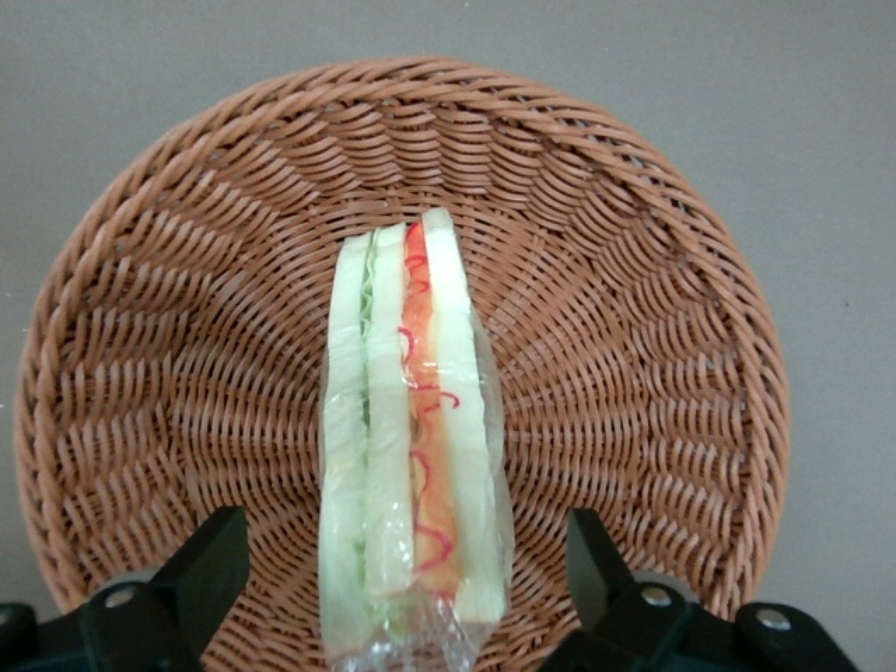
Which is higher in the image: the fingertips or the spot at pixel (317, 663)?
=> The fingertips
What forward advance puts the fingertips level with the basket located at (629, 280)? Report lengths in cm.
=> ~7.9 cm
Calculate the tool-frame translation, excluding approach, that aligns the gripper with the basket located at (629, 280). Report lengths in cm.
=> Right 8.8 cm, up 6.7 cm
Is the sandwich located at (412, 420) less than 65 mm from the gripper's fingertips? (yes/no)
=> Yes
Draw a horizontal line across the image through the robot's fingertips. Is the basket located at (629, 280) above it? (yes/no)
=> Yes
